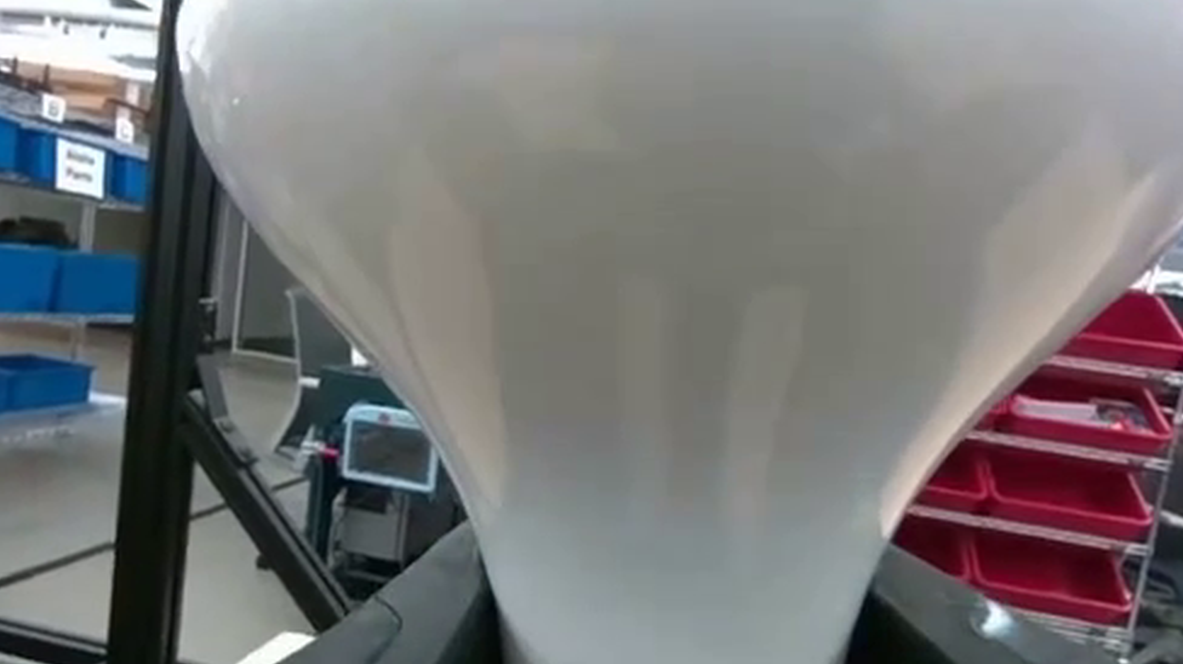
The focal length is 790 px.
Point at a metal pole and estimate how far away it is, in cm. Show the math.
Position in the image: (180, 245)
Edge pixels: (137, 316), (197, 322)
Apparent span = sqrt((197 - 137)^2 + (322 - 316)^2) = 60 px
True span: about 3.7 cm
Depth = focal length * true span / apparent span = 790 * 3.7 / 60 = 48.7 cm
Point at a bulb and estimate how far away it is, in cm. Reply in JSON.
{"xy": [699, 204], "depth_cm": 5.1}
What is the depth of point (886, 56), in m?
0.046
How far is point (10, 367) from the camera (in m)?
3.273
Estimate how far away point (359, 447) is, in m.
2.343
